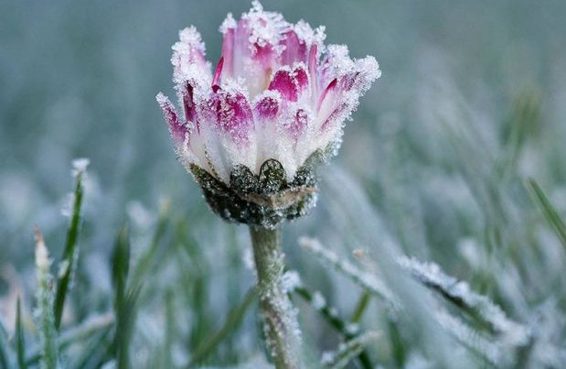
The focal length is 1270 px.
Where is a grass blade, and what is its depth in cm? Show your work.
Position in the image: (70, 247)
Endpoints: (58, 328), (81, 159)
Span in the image = √((81 − 58)² + (328 − 159)²) = 171 px
Actual span ≈ 1.4 cm
Depth = focal length × actual span ÷ span in the image = 1270 × 1.4 ÷ 171 = 10.4 cm
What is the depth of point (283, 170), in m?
0.090
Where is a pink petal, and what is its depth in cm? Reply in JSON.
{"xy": [172, 120], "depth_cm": 9.1}
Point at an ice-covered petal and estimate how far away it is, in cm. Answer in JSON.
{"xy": [229, 44], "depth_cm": 9.8}
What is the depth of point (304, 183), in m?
0.092
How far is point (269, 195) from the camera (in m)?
0.090
